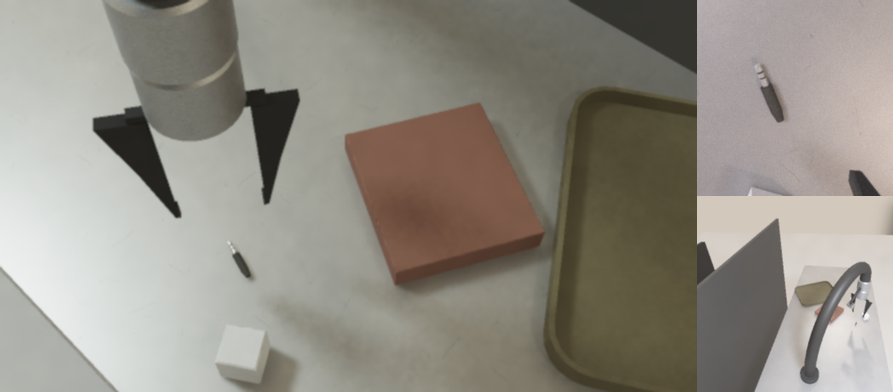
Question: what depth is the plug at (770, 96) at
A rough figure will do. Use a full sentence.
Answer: The range from the camera to the plug at (770, 96) is 0.21 m.

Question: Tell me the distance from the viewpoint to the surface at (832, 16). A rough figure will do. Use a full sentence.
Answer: In camera coordinates, the surface at (832, 16) has a depth of 0.20 m.

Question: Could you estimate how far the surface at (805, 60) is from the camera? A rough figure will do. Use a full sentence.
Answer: In this image, the depth of the surface at (805, 60) is roughly 0.21 m.

